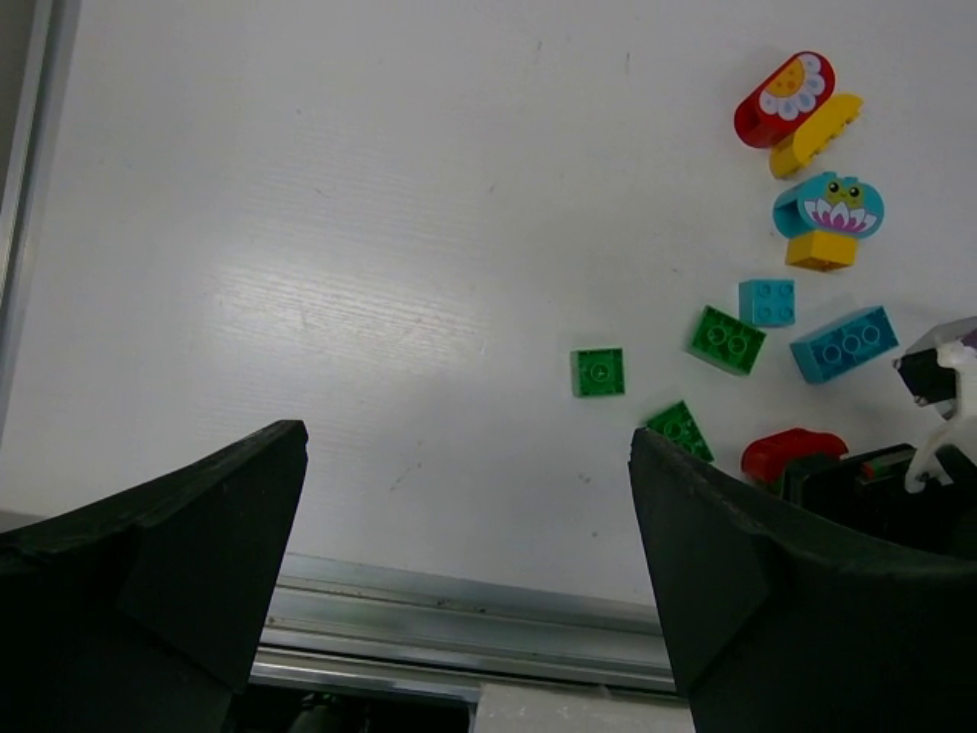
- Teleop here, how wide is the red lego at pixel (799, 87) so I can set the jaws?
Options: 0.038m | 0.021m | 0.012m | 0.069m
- 0.038m
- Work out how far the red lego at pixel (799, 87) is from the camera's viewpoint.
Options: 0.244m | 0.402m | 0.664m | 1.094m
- 0.402m
